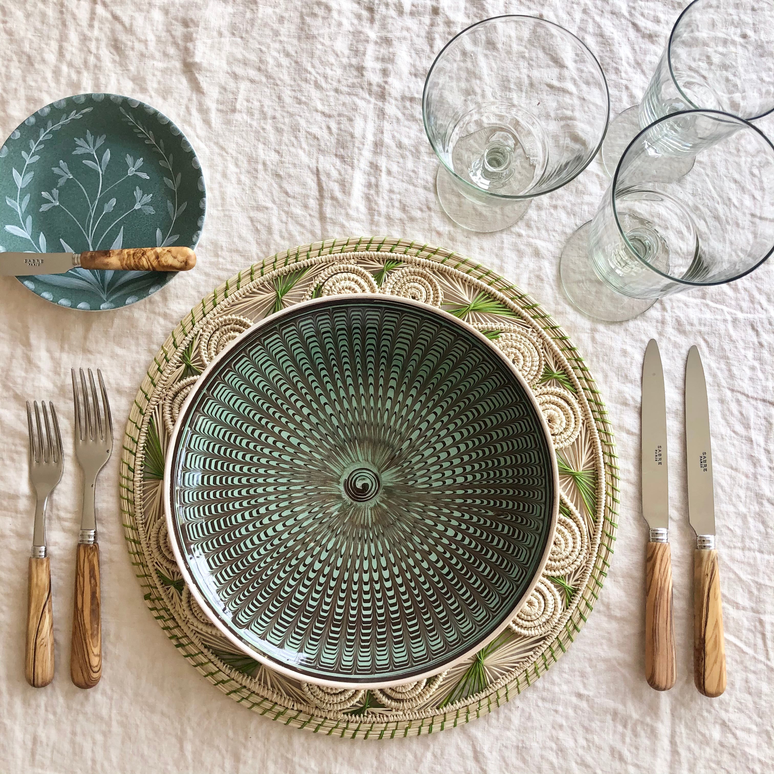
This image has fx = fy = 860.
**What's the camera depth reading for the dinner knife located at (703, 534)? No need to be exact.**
60 centimeters

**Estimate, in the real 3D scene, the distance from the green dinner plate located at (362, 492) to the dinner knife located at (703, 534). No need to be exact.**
24 centimeters

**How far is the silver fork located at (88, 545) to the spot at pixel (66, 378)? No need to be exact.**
12 centimeters

